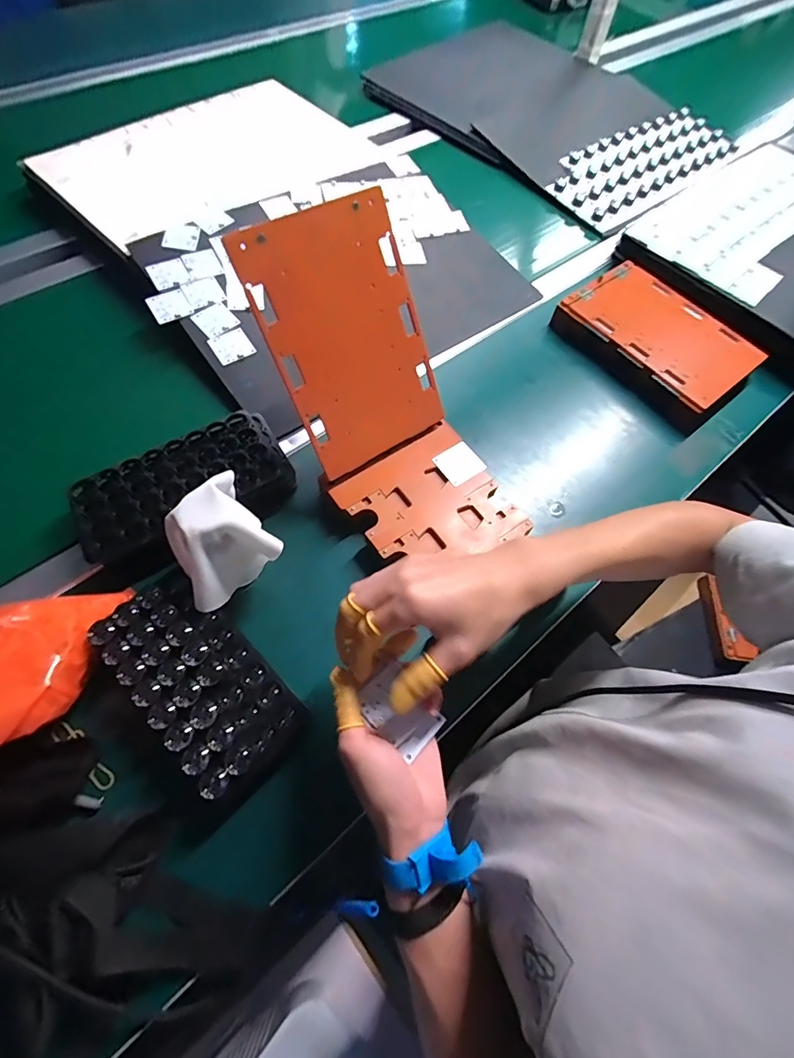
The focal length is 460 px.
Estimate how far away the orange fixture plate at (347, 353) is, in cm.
46.3
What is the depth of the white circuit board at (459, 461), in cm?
53.9
